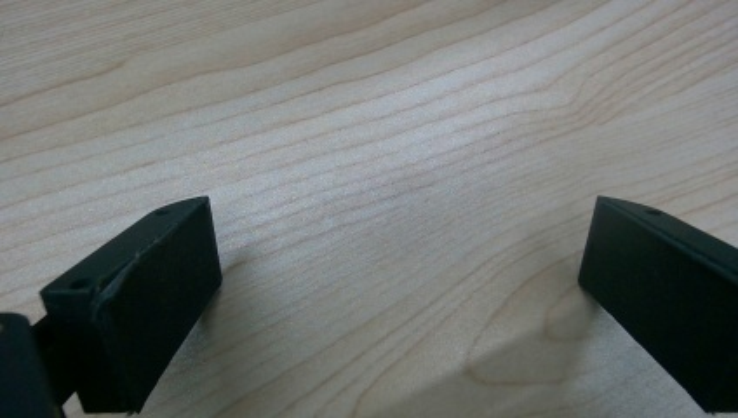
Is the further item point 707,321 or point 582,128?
point 582,128

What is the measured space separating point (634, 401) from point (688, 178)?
60mm

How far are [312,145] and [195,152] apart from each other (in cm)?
3.1

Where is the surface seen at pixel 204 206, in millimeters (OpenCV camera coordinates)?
(-32, -1, 73)

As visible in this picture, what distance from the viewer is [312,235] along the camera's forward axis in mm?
92

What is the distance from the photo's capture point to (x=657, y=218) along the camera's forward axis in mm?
67

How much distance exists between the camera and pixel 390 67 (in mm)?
114

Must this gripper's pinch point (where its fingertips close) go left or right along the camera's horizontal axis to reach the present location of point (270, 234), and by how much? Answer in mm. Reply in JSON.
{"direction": "left", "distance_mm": 33}

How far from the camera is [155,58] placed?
11.5 cm

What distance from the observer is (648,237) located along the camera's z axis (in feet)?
0.211

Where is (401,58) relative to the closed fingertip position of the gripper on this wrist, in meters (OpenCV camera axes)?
(0.000, -0.054, 0.002)

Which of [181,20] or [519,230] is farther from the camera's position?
[181,20]

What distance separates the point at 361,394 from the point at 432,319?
22 millimetres

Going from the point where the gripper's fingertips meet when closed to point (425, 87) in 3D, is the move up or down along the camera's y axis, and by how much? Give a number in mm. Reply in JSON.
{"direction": "up", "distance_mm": 43}

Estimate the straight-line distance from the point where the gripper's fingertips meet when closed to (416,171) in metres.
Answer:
0.023

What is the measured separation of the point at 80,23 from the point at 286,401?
0.433ft

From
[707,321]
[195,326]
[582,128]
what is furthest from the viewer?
[582,128]

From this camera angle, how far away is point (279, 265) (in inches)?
3.48

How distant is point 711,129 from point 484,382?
0.318 ft

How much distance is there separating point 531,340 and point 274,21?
118mm

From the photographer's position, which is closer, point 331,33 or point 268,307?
point 268,307

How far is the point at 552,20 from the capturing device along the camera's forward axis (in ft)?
0.406

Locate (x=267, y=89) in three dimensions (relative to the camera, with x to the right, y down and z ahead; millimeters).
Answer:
(-30, -35, 110)

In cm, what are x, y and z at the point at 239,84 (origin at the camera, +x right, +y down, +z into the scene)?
(-3.8, -3.7, 11.1)

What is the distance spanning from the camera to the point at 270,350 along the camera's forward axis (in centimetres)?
8.1

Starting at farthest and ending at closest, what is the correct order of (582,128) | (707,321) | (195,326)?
(582,128)
(195,326)
(707,321)

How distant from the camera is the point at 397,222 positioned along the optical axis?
93 millimetres
